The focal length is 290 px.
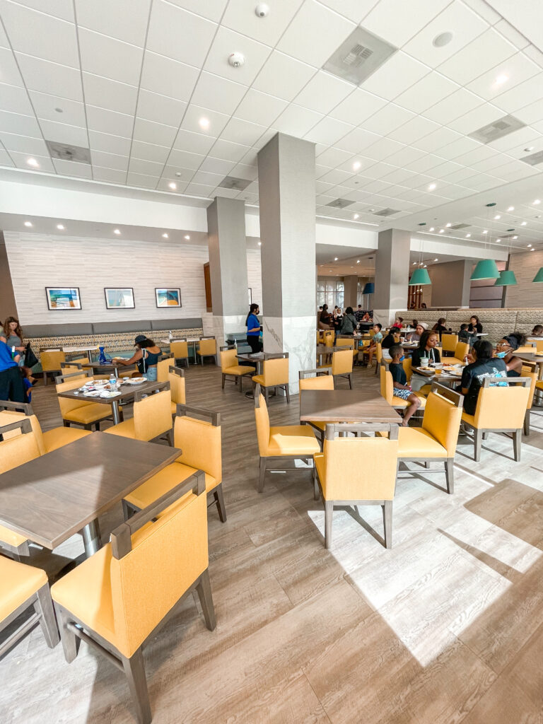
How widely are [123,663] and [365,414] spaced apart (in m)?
1.87

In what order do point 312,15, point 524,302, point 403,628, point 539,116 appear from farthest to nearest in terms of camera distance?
point 524,302, point 539,116, point 312,15, point 403,628

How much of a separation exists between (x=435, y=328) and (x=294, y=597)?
288 inches

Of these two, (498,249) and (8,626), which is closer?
(8,626)

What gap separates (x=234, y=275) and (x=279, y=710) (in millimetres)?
6817

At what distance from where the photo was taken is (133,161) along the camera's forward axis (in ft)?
16.1

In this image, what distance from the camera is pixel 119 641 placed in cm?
100

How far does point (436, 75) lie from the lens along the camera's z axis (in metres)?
3.24

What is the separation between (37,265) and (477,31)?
30.0ft

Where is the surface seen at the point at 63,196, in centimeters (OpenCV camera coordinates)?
(-432, -343, 598)

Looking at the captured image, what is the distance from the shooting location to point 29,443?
76.0 inches

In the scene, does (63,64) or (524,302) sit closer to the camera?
(63,64)

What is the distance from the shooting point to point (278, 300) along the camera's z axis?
15.7ft

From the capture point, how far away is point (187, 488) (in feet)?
3.99

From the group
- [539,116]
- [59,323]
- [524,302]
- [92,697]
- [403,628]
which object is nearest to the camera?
[92,697]

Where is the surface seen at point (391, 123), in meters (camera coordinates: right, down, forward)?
(1.71, -3.41, 4.11)

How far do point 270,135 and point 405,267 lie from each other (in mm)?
7417

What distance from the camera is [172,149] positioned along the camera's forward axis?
4.59 m

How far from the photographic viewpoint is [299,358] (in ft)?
16.7

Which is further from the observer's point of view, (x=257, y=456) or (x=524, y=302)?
(x=524, y=302)

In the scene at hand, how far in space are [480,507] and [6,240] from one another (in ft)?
33.3

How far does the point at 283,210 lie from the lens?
175 inches

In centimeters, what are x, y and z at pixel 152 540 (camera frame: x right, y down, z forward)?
(-42, 63, 102)
